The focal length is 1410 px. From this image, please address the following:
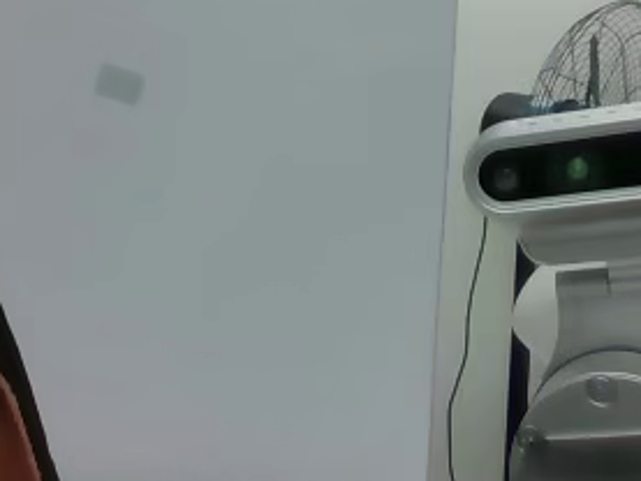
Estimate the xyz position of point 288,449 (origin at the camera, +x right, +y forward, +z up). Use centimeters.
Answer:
(-1.9, 83.6, -12.3)

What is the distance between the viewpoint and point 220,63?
2.693 feet

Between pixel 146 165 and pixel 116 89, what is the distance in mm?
49

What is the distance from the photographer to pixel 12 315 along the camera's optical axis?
0.854 metres

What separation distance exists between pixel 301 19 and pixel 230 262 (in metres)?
0.149

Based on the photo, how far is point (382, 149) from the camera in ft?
2.661

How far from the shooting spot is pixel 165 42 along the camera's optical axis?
825mm

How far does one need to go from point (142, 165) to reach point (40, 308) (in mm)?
109

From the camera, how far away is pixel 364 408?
826mm

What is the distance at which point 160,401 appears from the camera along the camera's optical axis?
0.847 metres

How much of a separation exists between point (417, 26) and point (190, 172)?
6.20 inches

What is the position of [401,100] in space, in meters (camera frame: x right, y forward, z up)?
(0.046, 0.806, 0.080)

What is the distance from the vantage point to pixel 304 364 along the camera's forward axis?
2.726ft

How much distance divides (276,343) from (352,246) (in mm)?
74

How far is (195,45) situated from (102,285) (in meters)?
0.156

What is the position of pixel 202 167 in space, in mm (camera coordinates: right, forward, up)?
(-70, 829, 43)

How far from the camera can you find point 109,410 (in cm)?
85.2

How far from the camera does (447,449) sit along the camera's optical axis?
82.69 inches
